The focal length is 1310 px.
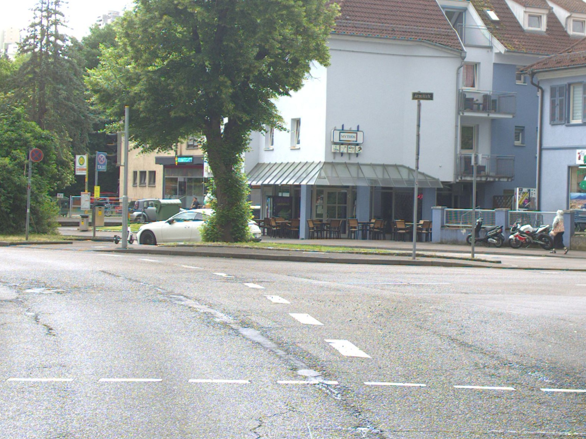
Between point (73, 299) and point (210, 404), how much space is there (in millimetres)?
9270

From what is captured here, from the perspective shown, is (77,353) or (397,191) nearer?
(77,353)

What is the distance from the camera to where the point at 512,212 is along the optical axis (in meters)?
50.2

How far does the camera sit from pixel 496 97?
60.2 m

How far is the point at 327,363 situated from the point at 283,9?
2314 centimetres

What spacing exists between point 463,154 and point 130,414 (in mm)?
50143

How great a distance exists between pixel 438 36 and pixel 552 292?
35.9 metres

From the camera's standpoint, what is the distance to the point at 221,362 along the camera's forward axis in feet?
38.5

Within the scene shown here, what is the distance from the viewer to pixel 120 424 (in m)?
8.51

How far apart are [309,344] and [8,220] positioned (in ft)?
104

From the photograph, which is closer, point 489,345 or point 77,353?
point 77,353

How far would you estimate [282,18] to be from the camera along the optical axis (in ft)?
112

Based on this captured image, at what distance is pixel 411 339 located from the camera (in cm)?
1418

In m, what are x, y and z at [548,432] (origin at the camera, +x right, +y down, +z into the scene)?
(1.70, 1.41, 8.69)

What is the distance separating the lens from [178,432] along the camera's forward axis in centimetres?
843

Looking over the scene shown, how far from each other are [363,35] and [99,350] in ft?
147

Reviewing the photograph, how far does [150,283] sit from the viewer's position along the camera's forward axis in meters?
21.6

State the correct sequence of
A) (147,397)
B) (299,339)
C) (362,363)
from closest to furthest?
1. (147,397)
2. (362,363)
3. (299,339)

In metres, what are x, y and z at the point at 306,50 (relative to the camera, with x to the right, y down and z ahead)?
(0.35, -4.35, 33.96)

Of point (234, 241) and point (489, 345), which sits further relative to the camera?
point (234, 241)

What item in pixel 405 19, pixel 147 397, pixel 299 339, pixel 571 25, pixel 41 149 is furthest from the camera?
pixel 571 25

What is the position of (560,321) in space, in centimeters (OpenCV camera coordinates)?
(355, 135, 1736)

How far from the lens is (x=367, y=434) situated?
27.5 ft
